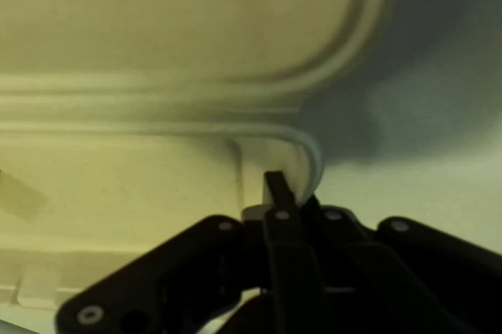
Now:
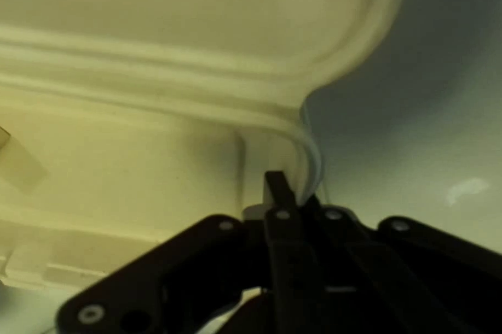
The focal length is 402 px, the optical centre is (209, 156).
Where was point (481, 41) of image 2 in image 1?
out of view
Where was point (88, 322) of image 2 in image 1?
on the gripper
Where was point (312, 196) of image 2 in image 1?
on the gripper
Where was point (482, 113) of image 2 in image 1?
out of view
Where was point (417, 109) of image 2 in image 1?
out of view
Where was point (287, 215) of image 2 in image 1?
on the gripper
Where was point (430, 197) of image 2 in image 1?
out of view
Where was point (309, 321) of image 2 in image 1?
on the gripper
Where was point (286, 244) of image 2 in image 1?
on the gripper
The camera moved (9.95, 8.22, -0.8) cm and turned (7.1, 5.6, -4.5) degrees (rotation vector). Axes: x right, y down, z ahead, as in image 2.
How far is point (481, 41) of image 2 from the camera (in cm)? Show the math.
Same point in image 1: out of view, so can't triangulate
Estimated depth: about 17.0 cm
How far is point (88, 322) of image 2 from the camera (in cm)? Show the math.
Same point in image 1: it moves with the camera, so can't triangulate
Estimated depth: about 8.2 cm
